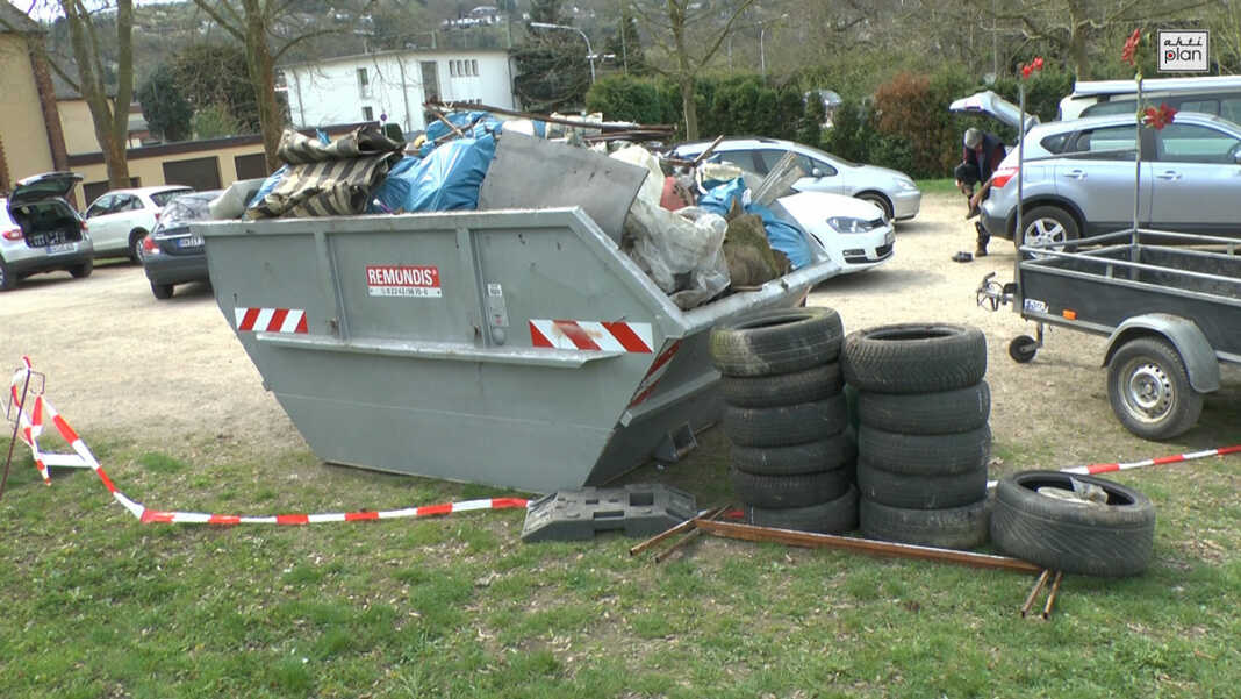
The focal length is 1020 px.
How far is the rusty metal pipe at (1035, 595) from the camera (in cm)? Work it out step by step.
Edges: (1049, 570), (1022, 616)
Real span ≈ 22.2 cm
Span in the image = √((1049 − 1022)² + (616 − 570)²) = 53 px
Depth = focal length × real span ÷ span in the image = 1020 × 22.2 ÷ 53 = 427.2 cm
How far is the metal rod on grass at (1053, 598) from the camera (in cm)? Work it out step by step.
Edges: (1058, 571), (1044, 619)
Real span ≈ 20.7 cm
Span in the image = √((1058 − 1044)² + (619 − 571)²) = 50 px
Depth = focal length × real span ÷ span in the image = 1020 × 20.7 ÷ 50 = 422.3 cm
